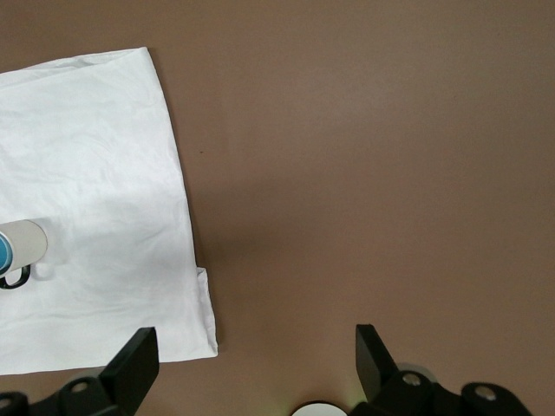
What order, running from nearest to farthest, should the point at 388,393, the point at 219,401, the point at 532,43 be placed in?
the point at 388,393, the point at 532,43, the point at 219,401

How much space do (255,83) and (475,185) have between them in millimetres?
434

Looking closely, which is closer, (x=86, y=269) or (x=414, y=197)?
(x=414, y=197)

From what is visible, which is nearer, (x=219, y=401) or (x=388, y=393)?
(x=388, y=393)

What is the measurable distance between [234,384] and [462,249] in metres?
0.541

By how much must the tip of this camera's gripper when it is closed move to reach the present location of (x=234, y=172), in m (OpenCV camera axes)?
(-0.072, -0.127, 0.457)

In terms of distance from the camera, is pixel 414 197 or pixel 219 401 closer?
pixel 414 197

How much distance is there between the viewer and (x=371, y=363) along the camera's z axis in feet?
0.400

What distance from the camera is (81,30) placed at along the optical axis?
1.914ft

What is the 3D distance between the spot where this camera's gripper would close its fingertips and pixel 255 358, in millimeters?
593

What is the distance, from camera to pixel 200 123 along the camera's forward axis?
0.606 metres

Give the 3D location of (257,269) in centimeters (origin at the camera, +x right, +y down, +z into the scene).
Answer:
(-4.2, 11.9, 65.8)

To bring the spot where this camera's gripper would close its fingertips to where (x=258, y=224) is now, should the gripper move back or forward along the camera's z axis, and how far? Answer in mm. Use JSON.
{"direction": "forward", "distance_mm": 475}

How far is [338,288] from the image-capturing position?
0.656 meters

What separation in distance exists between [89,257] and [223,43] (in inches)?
18.84

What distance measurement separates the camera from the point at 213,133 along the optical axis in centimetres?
60.8

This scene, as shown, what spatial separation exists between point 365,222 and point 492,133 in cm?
26.8

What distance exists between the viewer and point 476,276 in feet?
2.083

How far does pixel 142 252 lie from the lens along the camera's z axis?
651 mm

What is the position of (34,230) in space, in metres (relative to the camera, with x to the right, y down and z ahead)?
(-0.465, 0.041, 0.630)

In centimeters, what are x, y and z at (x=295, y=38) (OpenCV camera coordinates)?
(2.6, -29.1, 56.7)

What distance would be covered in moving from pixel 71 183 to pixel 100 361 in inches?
14.75

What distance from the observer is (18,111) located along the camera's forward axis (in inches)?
23.70

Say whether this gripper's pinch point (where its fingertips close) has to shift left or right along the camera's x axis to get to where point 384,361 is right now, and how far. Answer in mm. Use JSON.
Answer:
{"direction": "right", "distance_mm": 47}

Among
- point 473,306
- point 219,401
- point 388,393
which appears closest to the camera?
point 388,393

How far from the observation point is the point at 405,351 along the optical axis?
677mm

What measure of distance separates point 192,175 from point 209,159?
44mm
